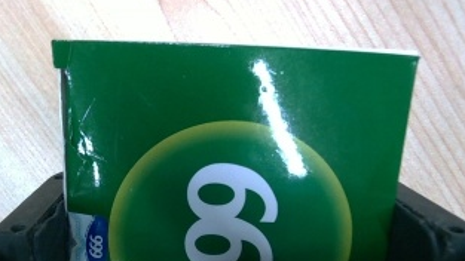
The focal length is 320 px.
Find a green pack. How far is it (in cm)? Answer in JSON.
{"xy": [233, 141], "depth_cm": 6.9}
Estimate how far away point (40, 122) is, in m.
0.147
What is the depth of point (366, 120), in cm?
6.8
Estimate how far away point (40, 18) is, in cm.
13.8
